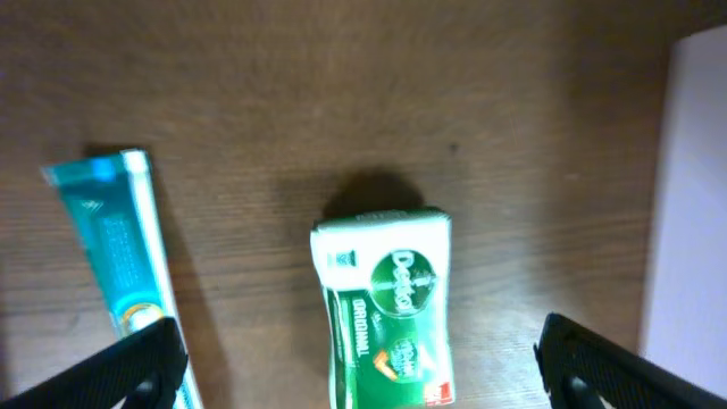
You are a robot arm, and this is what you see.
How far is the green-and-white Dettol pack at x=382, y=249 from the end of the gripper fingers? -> 5.1 cm
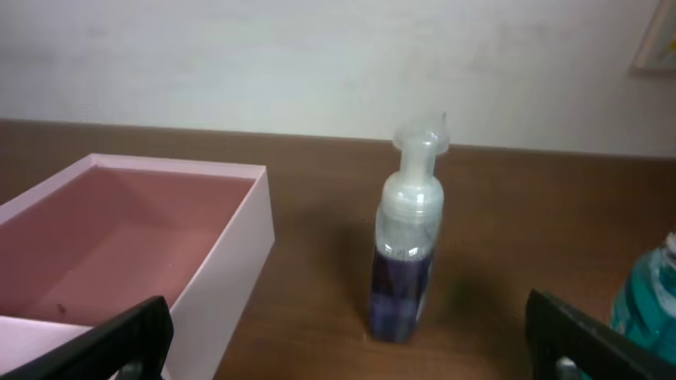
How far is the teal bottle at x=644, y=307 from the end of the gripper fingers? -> 15.5 cm
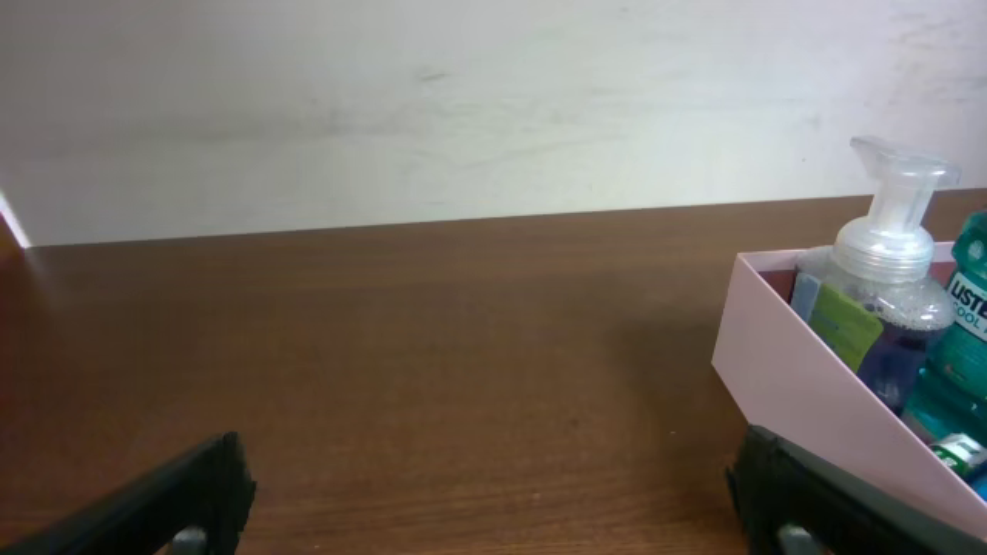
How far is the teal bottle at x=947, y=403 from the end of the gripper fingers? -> 33.2 cm
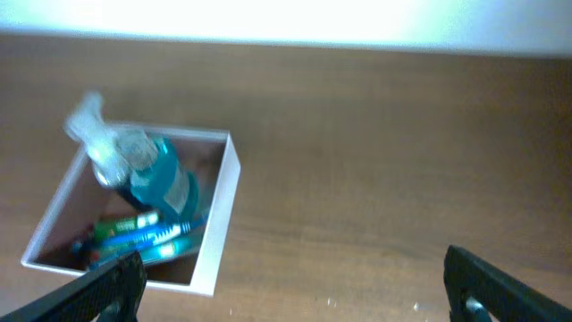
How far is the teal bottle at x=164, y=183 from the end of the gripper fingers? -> 27.5 cm
